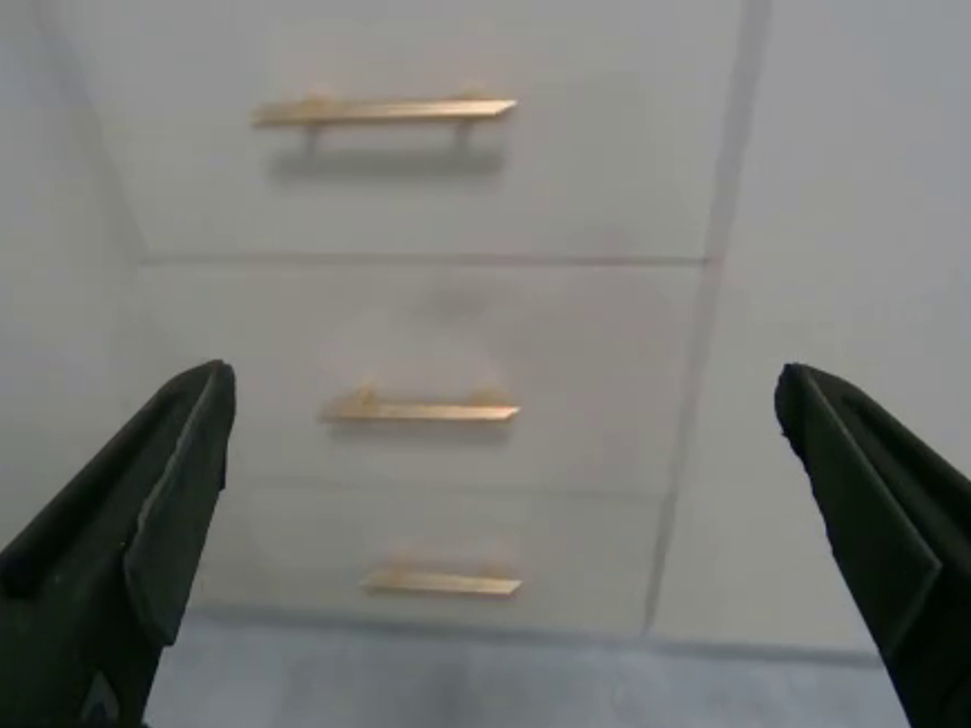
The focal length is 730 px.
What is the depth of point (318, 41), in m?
0.411
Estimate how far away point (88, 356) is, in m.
0.611
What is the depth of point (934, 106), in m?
0.394
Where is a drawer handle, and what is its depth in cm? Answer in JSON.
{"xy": [318, 110], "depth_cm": 43.4}
